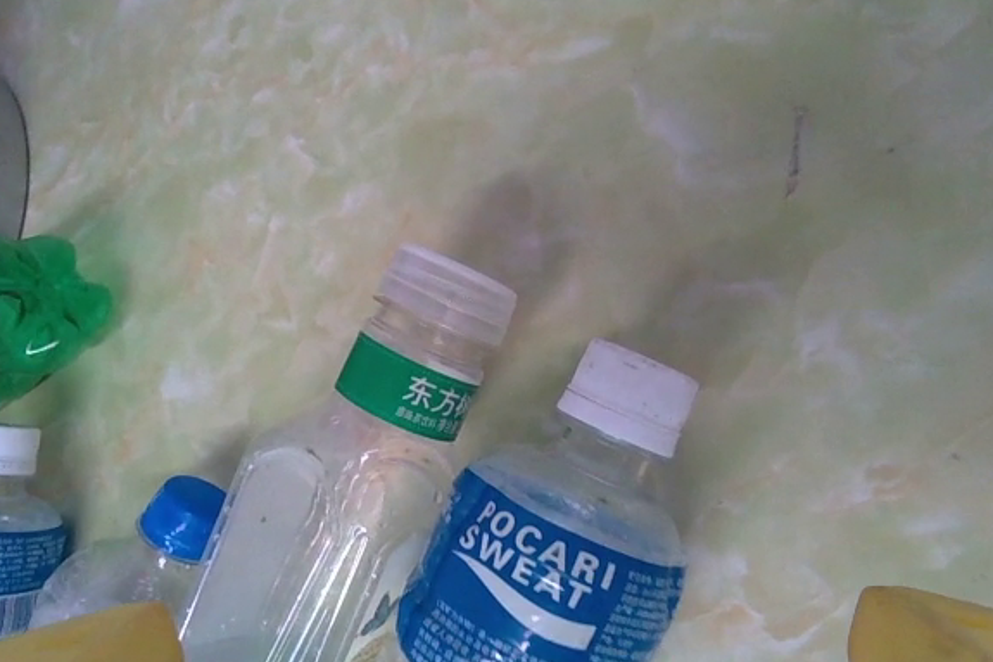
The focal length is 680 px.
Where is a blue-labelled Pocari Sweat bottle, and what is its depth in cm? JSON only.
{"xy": [550, 605], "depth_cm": 14.3}
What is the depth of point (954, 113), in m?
0.175
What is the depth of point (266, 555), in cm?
18.5
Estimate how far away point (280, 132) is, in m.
0.290
